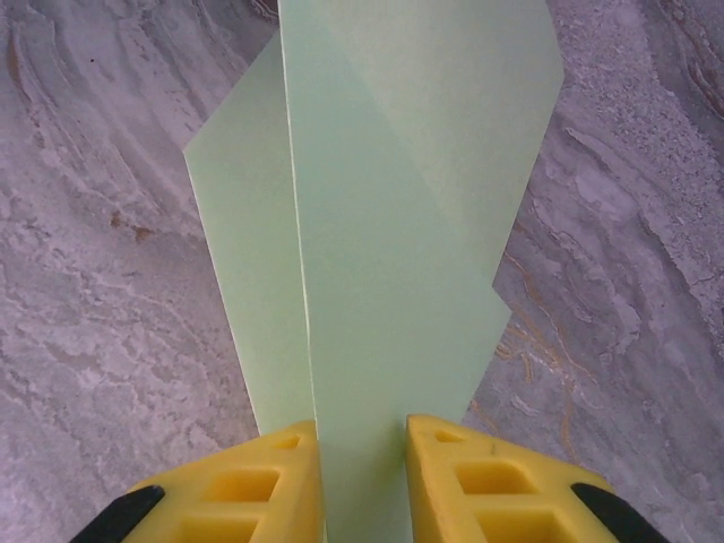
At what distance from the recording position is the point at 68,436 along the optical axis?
0.326 ft

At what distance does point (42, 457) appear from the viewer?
0.10 metres

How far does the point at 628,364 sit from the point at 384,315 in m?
0.09

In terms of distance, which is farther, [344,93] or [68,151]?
[68,151]

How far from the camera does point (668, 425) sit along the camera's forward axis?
131mm

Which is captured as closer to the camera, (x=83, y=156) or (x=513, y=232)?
(x=83, y=156)

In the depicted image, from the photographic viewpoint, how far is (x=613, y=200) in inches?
6.05

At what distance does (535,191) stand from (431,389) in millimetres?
81

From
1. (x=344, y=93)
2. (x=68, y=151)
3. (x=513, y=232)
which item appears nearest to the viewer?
(x=344, y=93)

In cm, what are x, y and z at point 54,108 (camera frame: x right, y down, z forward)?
(-8.7, -4.6, 12.3)

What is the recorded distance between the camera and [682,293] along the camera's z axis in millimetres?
147

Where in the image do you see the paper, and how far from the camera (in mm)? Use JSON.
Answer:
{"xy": [385, 225], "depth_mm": 100}

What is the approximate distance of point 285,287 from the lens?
11.6cm

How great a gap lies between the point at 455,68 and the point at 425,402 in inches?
3.49

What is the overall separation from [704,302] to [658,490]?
0.213 feet

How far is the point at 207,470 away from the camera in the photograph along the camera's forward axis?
7.1 cm

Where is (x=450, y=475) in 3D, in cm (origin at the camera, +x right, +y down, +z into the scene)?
(1.3, 3.1, 6.7)

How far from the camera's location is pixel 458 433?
82 millimetres
